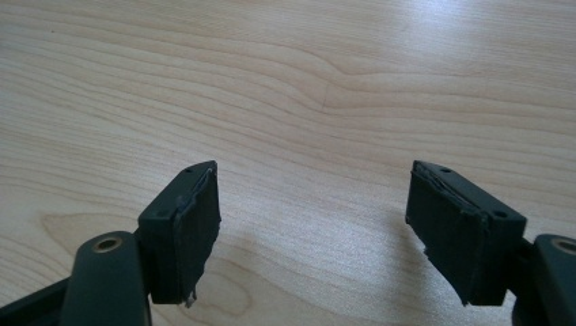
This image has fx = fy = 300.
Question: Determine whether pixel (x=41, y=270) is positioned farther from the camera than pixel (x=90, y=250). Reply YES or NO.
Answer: YES.

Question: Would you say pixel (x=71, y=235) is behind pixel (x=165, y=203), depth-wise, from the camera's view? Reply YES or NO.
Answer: YES.

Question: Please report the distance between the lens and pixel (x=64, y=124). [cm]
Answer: 16.0cm.

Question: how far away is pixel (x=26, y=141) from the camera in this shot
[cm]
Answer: 15.7cm.

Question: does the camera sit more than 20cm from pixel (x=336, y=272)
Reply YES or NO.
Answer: NO.

